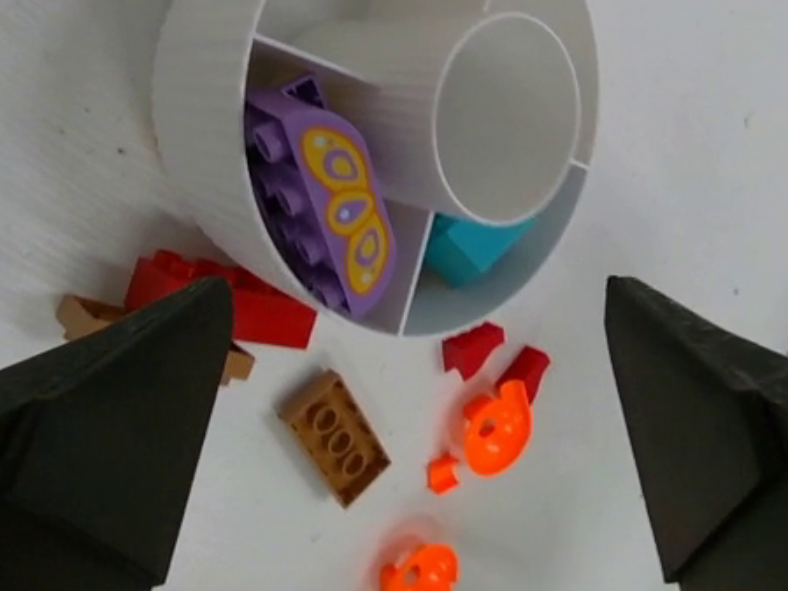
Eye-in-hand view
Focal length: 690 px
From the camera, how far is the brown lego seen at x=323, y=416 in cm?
~31.4 cm
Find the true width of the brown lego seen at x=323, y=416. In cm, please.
~2.9 cm
